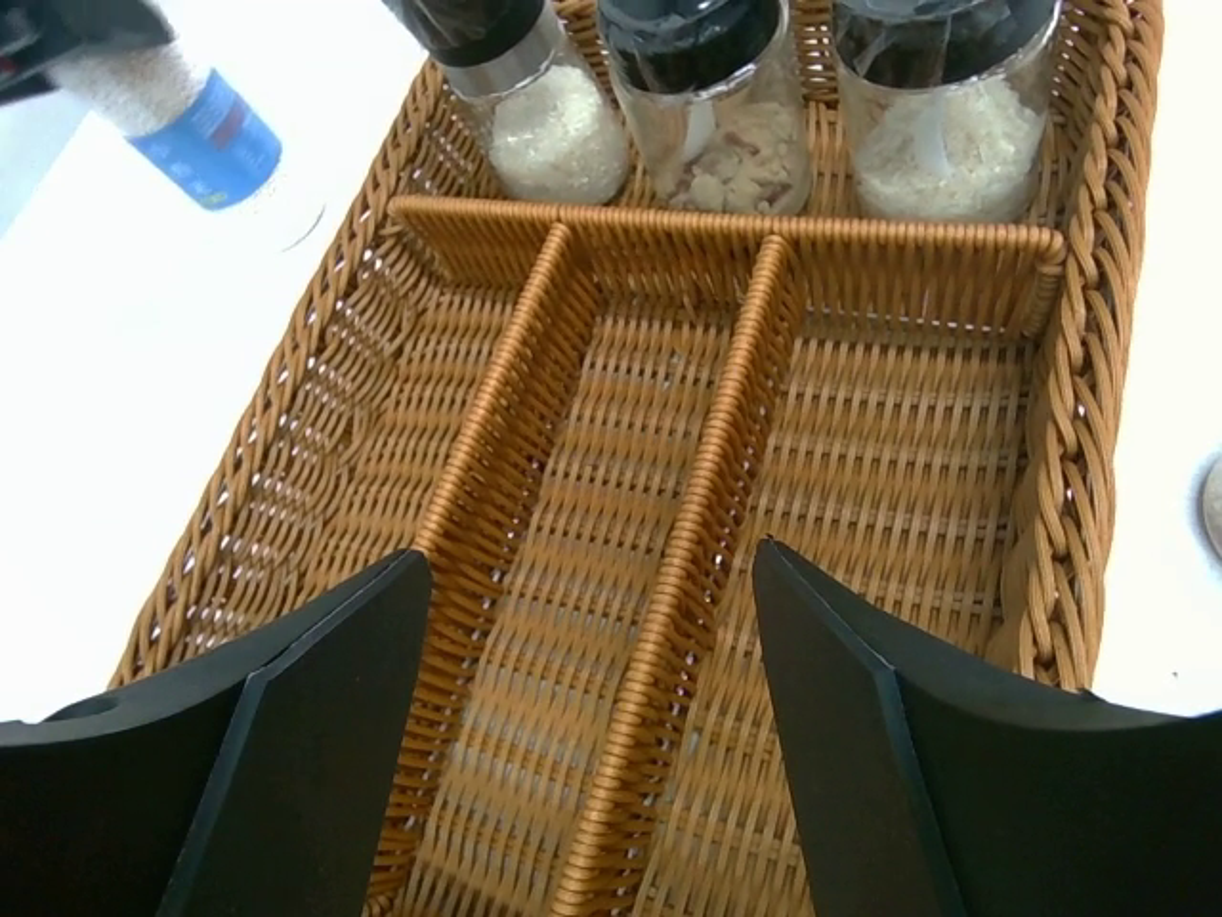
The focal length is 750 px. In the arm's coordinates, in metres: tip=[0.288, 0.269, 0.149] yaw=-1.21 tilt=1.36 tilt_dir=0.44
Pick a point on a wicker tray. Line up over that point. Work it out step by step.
Wicker tray: pixel (575, 402)
Where the gripper would land: (719, 676)
Offset right in the picture: about -0.051 m
Offset up in the picture: about 0.114 m
Picture right, in the arm's axes = (cos(yaw), sin(yaw)) = (cos(-1.21), sin(-1.21)) = (0.353, -0.936)
Picture up, in the arm's axes = (-sin(yaw), cos(yaw)) = (0.936, 0.353)
Move = offset right * picture right + offset up * picture up = -0.051 * (0.353, -0.936) + 0.114 * (0.936, 0.353) = (0.089, 0.088) m
New position = tip + move = (0.288, 0.269) + (0.089, 0.088) = (0.377, 0.357) m
Distance to move = sqrt(0.089^2 + 0.088^2) = 0.125 m
Lined up before moving (within 0.02 m)? 0.125 >= 0.02, so no
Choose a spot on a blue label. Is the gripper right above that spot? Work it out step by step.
Blue label: pixel (218, 151)
Where the gripper would land: (719, 676)
Offset right in the picture: about -0.222 m
Offset up in the picture: about 0.262 m
Picture right, in the arm's axes = (cos(yaw), sin(yaw)) = (cos(-1.21), sin(-1.21)) = (0.353, -0.936)
Picture up, in the arm's axes = (-sin(yaw), cos(yaw)) = (0.936, 0.353)
Move = offset right * picture right + offset up * picture up = -0.222 * (0.353, -0.936) + 0.262 * (0.936, 0.353) = (0.167, 0.300) m
New position = tip + move = (0.288, 0.269) + (0.167, 0.300) = (0.455, 0.569) m
Distance to move = sqrt(0.167^2 + 0.300^2) = 0.343 m
Lined up (within 0.02 m)? 0.343 >= 0.02, so no
